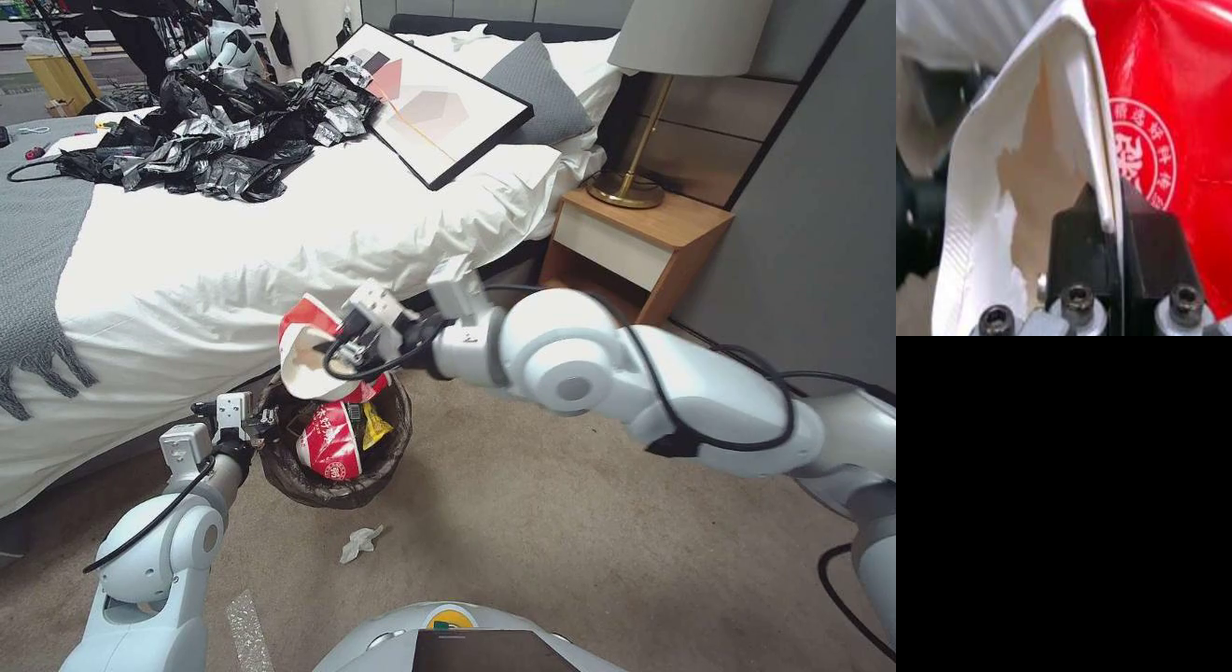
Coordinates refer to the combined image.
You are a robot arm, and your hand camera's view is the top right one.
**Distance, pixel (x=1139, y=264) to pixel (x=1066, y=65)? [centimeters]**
I'd say 5.3 centimeters.

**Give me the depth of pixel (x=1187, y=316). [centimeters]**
That's 8.6 centimeters.

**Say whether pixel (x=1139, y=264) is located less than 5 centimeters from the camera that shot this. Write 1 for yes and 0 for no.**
0

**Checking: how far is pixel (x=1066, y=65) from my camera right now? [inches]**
Its depth is about 4.9 inches.

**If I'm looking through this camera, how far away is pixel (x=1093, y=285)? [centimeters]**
Maybe 9.6 centimeters.

